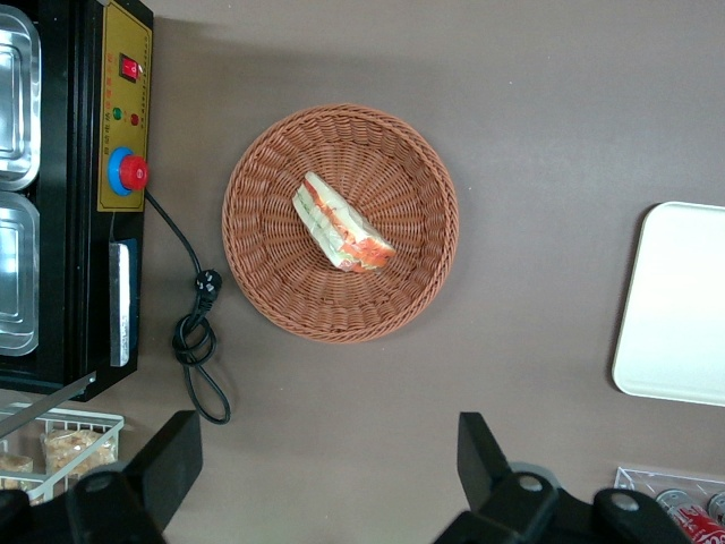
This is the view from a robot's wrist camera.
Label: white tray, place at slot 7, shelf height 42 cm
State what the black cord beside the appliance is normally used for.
Supplying electrical power.
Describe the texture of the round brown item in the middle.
It has a woven, wicker-like texture running in rings.
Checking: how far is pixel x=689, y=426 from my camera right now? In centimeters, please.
61.1 centimetres
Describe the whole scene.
A wrapped sandwich sits in a round woven basket on a plain grey surface. To the left is a black appliance with a yellow control panel and a coiled black cord, and to the right is a white rectangular tray. Dark gripper fingers, a white rack with packaged food and a clear container with red cans show along the bottom.
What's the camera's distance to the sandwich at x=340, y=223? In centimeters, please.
48.5 centimetres
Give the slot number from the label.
Slot 7
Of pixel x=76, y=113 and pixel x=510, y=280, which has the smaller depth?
Pixel x=76, y=113
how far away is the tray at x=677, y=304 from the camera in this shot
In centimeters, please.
58.4 centimetres
